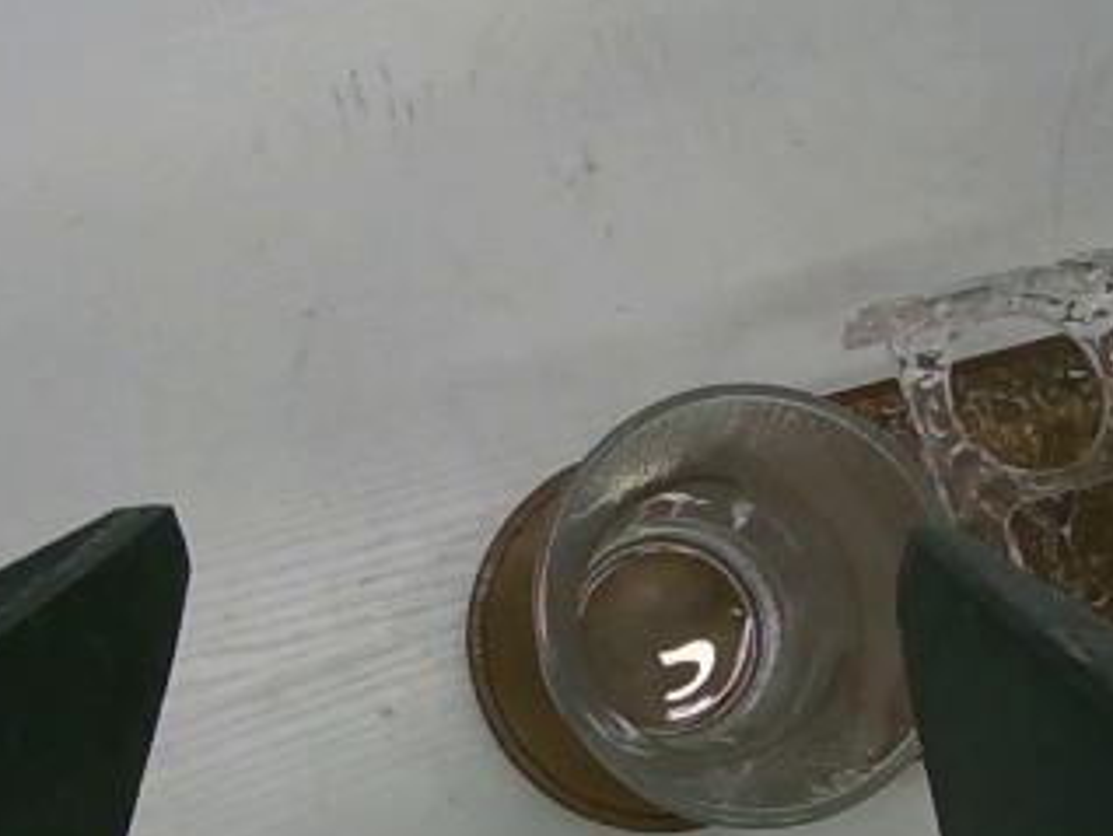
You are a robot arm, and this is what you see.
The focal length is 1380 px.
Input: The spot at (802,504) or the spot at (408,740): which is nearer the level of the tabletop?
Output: The spot at (408,740).
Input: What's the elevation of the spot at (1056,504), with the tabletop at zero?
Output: 10.3 cm.
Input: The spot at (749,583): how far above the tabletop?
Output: 6.7 cm.
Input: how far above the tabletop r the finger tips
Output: 23.9 cm.
